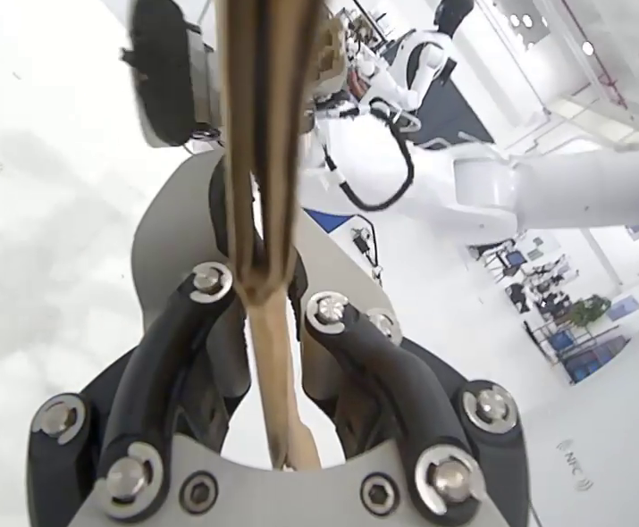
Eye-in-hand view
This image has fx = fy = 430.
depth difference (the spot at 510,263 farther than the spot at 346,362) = 6302 mm
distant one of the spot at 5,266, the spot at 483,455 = the spot at 5,266
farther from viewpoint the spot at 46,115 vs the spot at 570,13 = the spot at 570,13
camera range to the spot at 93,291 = 354 mm
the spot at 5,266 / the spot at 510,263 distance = 6779 mm
